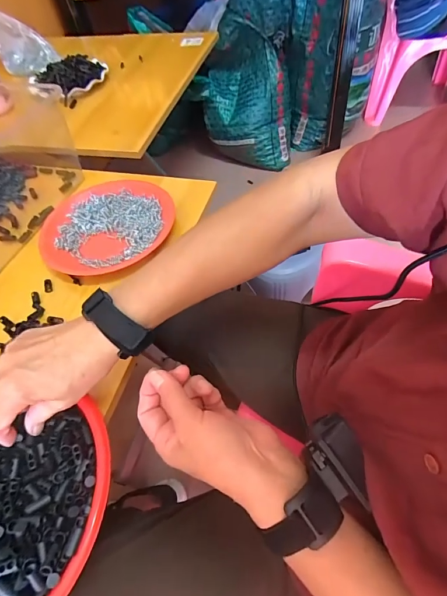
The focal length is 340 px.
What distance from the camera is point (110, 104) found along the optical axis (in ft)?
3.713

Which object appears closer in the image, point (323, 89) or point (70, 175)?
point (70, 175)

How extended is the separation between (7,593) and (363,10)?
4.713 ft

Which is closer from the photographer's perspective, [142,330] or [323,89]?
[142,330]

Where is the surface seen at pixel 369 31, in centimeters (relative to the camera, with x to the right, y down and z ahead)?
(47.2, -86.3, 109.1)

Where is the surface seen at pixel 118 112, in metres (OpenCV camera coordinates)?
(-0.352, -0.626, 1.159)

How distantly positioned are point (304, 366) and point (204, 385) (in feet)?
0.679

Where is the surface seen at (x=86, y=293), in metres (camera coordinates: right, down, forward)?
(-0.185, -0.007, 0.467)

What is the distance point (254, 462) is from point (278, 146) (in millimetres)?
1338

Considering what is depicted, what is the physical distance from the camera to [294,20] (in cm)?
118.6

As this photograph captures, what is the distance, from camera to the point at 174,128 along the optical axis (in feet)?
4.424

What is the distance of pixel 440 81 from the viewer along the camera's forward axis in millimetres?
1613

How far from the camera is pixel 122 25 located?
1127 mm

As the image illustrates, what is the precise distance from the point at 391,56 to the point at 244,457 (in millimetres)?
1609

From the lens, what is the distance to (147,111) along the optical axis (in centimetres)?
117.5

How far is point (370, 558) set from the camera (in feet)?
0.743

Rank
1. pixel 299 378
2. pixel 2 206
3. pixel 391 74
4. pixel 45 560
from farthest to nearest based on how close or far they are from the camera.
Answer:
pixel 391 74, pixel 2 206, pixel 299 378, pixel 45 560

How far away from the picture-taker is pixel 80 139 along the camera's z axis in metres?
1.173

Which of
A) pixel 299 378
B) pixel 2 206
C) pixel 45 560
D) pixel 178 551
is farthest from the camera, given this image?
pixel 2 206

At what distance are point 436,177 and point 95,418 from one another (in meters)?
0.349

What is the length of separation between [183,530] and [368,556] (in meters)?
0.204

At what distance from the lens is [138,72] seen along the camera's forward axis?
104.1cm

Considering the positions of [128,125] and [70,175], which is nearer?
[70,175]
